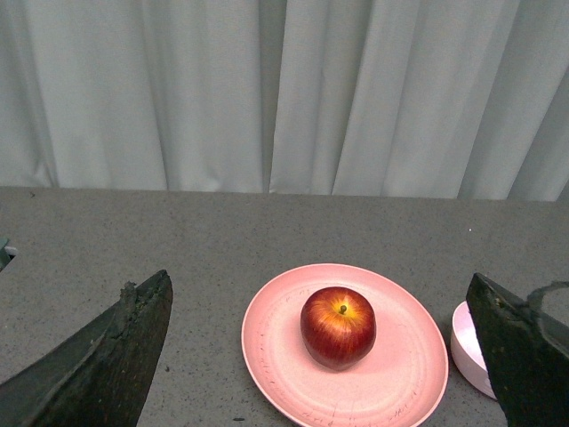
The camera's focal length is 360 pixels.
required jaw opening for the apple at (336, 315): 7.7 centimeters
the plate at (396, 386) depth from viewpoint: 36.9 centimeters
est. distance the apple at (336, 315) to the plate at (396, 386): 10.1 centimeters
